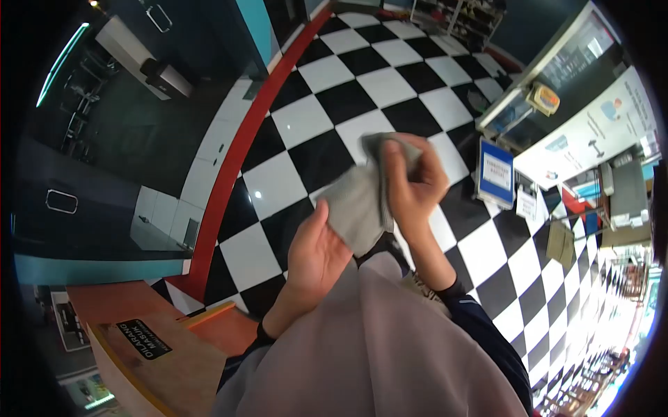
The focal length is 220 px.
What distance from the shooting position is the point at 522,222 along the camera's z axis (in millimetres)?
1340

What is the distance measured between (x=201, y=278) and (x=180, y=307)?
460mm

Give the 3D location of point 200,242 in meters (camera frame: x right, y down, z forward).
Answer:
(-1.103, 0.221, 1.434)

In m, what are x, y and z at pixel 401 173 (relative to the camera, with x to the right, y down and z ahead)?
(0.062, -0.041, 0.207)

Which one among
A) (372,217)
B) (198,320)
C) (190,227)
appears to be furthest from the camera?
(190,227)

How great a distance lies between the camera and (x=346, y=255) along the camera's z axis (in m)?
0.245

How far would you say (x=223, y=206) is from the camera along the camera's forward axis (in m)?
1.462

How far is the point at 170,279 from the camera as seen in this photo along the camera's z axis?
4.652 ft

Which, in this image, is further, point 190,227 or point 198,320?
point 190,227

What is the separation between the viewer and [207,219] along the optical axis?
1.446 m

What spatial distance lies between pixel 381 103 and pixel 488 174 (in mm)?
1010

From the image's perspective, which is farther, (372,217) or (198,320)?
(198,320)

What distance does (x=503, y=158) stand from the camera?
1352 mm

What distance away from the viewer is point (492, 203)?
1344 millimetres

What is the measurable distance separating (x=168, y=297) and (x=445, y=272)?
7.338ft

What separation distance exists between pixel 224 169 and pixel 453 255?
1.781m

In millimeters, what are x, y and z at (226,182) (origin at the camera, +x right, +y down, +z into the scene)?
(-877, -248, 1484)

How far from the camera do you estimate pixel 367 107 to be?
150.7 centimetres

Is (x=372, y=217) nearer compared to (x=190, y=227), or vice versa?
(x=372, y=217)

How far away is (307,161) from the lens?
59.51 inches

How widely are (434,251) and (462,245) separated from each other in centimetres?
135.4

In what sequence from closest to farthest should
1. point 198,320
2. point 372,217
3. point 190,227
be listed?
point 372,217
point 198,320
point 190,227

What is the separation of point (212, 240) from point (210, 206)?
0.276 meters
